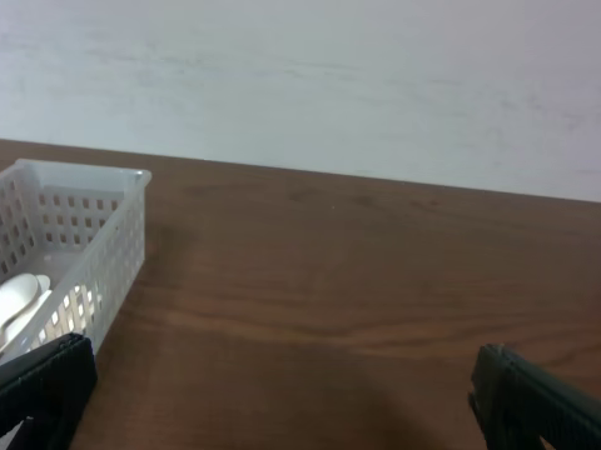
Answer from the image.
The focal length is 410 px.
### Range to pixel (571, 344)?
36.1 cm

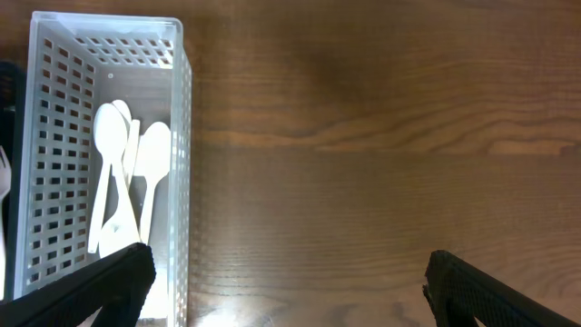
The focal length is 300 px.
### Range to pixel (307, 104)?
35.4 cm

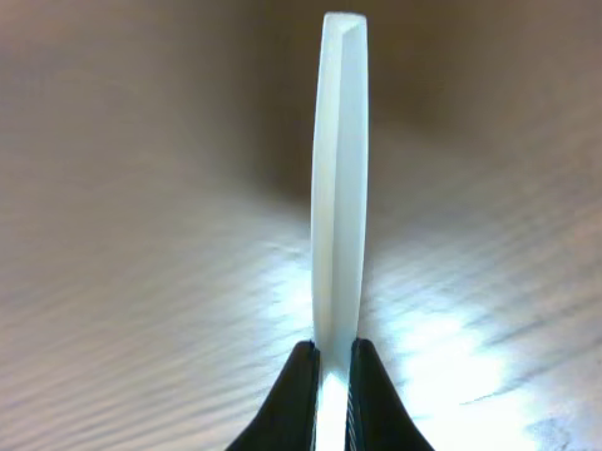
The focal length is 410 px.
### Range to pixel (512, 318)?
12.1 cm

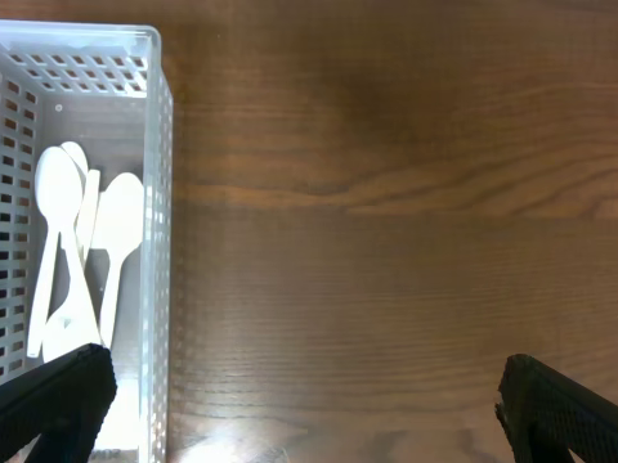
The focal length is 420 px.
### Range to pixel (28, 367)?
31.7 cm

